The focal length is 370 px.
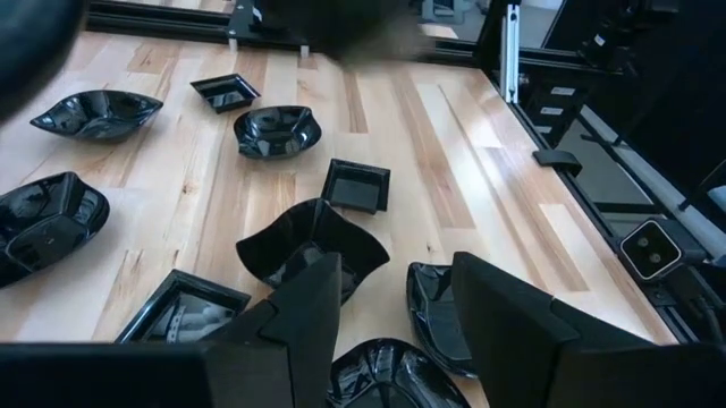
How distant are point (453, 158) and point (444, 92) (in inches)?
6.38

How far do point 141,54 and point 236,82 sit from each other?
16.0cm

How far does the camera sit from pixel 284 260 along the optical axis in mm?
284

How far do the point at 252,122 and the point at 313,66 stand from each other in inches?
8.41

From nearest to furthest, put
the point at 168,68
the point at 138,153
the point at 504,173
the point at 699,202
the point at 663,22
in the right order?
1. the point at 138,153
2. the point at 504,173
3. the point at 168,68
4. the point at 663,22
5. the point at 699,202

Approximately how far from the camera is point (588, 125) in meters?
2.233

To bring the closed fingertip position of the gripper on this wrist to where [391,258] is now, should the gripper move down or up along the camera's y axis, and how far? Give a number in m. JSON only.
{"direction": "down", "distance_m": 0.026}

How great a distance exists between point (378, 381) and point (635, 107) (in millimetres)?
2422

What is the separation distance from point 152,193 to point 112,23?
0.361 meters

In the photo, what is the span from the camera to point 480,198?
395 mm

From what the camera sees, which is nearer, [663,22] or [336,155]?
[336,155]

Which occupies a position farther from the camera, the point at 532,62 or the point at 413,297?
the point at 532,62

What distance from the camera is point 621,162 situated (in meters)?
1.980

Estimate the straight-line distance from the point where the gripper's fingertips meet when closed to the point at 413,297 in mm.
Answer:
175

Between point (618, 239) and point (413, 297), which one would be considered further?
point (618, 239)

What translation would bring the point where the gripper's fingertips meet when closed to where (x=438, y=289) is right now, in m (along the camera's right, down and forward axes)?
(0.046, 0.044, 0.174)

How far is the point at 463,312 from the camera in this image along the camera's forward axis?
3.81 inches

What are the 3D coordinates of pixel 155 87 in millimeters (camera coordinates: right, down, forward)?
(-258, -147, 449)

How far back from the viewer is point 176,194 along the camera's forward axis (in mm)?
335

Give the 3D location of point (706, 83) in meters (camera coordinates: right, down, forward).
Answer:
(1.553, -0.566, 1.658)

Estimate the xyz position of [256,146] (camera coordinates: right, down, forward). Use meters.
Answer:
(-0.109, -0.061, 0.368)

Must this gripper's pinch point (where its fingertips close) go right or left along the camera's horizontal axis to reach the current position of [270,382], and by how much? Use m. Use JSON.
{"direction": "left", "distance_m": 0.023}

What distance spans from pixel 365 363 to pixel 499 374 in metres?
0.163

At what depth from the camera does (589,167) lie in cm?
190.9

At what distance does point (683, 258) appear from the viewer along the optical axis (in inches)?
11.94

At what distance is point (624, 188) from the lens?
71.78 inches

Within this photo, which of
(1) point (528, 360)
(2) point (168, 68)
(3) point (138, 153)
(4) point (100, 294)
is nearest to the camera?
(1) point (528, 360)
